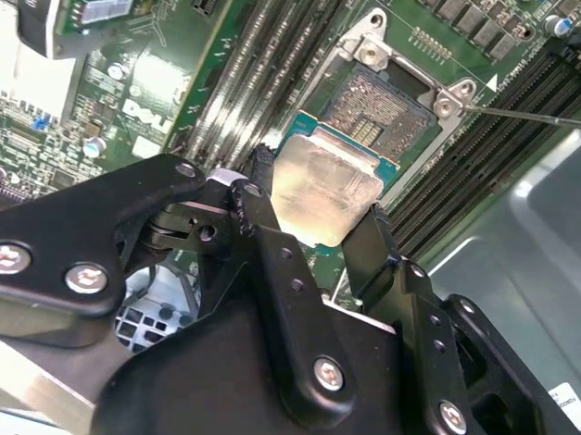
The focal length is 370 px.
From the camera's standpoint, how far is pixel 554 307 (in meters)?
0.159

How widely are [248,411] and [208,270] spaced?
0.177ft

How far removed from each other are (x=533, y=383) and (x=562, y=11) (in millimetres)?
158

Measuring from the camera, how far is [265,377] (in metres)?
0.063

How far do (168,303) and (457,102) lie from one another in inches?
9.55

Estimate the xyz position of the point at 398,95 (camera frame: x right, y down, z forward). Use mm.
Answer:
(53, -59, 178)

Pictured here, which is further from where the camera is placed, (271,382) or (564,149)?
(564,149)

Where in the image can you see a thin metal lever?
[523, 115]

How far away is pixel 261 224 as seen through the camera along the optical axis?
9.7 centimetres

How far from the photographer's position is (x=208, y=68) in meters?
0.153

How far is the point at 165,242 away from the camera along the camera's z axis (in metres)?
0.099

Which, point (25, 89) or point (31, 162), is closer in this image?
point (25, 89)

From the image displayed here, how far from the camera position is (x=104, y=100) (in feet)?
0.608

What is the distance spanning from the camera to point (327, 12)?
0.525ft

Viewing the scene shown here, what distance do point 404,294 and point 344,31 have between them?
0.400 ft

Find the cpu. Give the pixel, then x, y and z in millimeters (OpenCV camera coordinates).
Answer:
[325,186], at (13, -12, 141)

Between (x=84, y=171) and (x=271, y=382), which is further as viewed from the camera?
(x=84, y=171)

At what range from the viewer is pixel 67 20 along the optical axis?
0.103m

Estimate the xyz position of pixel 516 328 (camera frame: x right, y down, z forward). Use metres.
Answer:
(0.106, 0.052, 0.170)
